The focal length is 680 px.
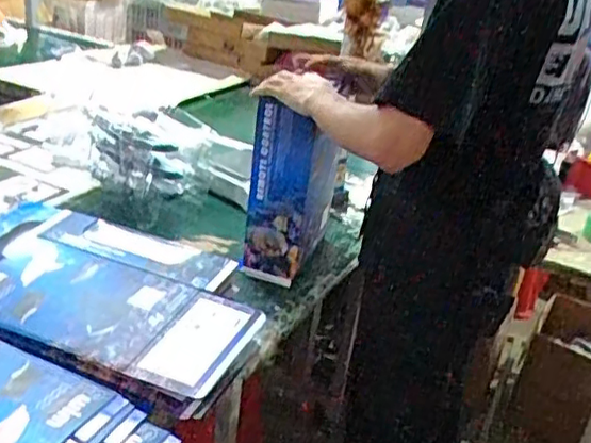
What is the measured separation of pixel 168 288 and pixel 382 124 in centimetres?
48.6

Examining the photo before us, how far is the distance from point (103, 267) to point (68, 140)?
2.551 ft

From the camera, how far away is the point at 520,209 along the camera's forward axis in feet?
4.459

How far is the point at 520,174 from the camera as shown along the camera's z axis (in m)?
1.253

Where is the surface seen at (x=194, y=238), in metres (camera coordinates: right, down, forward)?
(-0.219, 0.036, 1.469)

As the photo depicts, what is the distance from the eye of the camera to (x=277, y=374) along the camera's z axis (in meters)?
1.895

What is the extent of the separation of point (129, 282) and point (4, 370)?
255 mm

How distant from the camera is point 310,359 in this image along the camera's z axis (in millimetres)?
1941

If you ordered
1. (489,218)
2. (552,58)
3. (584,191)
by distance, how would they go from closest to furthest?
1. (552,58)
2. (489,218)
3. (584,191)

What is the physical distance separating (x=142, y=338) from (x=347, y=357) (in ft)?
3.420

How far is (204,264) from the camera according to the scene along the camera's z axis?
1187 mm

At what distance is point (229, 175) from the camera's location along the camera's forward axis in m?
1.585

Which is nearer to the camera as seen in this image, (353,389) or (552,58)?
(552,58)

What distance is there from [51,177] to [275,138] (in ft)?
2.201

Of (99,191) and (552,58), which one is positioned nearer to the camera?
(552,58)

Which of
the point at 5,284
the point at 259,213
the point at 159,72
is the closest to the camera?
the point at 5,284

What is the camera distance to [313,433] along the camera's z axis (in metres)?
1.897

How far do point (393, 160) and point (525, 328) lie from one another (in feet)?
5.109

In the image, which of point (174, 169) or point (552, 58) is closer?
point (552, 58)

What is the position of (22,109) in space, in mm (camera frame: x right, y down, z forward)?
(-804, -331, 1992)

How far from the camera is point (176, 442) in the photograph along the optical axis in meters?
0.887

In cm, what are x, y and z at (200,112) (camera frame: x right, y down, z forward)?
(-32.3, -37.2, 231.1)

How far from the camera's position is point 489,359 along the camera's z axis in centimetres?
207.0
